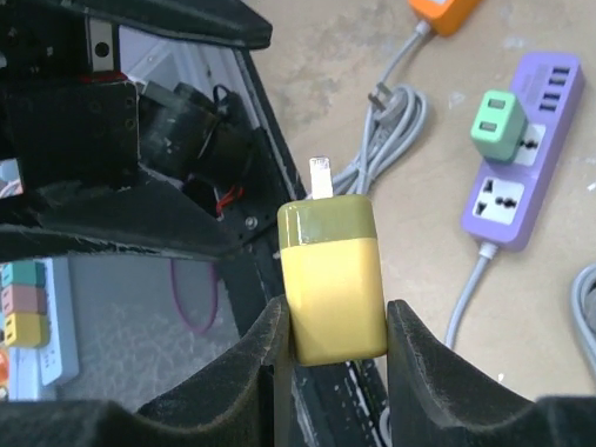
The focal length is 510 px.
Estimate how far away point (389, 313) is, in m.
0.127
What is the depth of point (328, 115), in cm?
55.5
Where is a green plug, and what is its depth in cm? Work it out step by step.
Pixel: (495, 133)
Edge pixels: (487, 157), (511, 93)
Size in pixels = √((511 − 487)² + (157 − 93)²) = 68 px
Real size ≈ 4.8 cm
Depth = focal length × real size / size in pixels = 510 × 4.8 / 68 = 36.0 cm
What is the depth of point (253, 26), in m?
0.148
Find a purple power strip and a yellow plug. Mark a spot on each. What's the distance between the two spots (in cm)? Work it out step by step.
Purple power strip: pixel (548, 84), depth ≈ 40.1 cm
Yellow plug: pixel (329, 251), depth ≈ 13.6 cm
Difference across the image ≈ 21.1 cm
Depth difference = 40.1 − 13.6 = 26.5 cm
Distance = √(difference across the image² + depth difference²) = √(21.1² + 26.5²) = 33.9 cm
